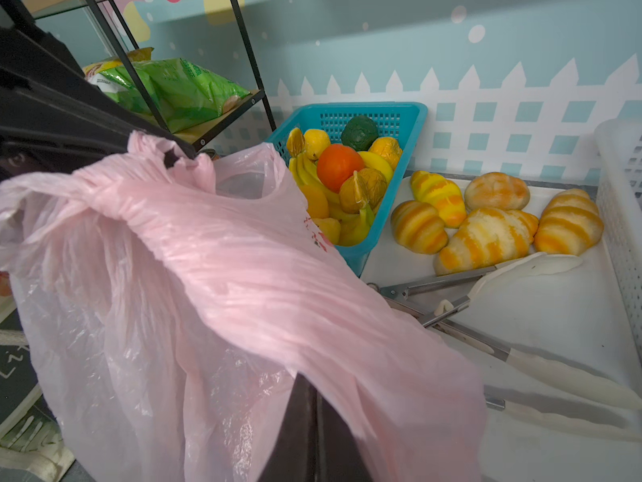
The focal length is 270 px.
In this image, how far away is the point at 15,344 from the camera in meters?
0.236

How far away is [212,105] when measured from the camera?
1.312 ft

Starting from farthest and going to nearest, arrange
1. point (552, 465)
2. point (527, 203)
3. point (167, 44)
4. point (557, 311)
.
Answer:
1. point (167, 44)
2. point (527, 203)
3. point (557, 311)
4. point (552, 465)

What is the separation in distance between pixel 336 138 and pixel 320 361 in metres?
0.549

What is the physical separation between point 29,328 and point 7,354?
8.40 inches

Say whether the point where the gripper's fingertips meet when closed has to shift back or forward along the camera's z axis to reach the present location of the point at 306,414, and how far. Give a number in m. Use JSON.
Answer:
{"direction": "back", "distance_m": 0.024}

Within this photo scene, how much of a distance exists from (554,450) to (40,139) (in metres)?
0.381

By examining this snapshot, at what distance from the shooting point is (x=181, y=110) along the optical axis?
1.230 feet

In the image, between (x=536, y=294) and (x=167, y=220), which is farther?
(x=536, y=294)

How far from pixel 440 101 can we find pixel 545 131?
168 millimetres

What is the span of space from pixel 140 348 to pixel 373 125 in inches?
18.43

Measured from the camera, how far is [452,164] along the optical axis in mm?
530

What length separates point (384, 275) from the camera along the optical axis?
37.3 cm

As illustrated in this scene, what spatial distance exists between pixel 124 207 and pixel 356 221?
0.312 metres

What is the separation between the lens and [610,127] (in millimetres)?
335

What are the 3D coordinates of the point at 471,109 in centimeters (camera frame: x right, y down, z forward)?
(25.6, -21.0, 45.4)

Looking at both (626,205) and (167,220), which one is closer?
(167,220)

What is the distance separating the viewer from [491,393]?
10.43 inches

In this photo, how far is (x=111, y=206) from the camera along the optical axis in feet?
0.263

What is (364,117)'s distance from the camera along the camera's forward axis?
0.487m

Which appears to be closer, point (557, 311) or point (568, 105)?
point (557, 311)

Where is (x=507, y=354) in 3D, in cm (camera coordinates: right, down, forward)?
(18.0, 10.2, 26.8)

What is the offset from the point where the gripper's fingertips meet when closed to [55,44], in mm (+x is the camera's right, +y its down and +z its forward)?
(-130, -139, 33)

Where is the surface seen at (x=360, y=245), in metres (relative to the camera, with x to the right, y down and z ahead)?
(0.041, 0.004, 0.283)

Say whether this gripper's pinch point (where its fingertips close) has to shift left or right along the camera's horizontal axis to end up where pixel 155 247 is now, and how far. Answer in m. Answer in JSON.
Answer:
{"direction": "left", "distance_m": 0.046}

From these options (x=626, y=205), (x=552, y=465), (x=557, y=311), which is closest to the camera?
(x=552, y=465)

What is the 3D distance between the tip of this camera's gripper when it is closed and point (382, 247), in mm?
324
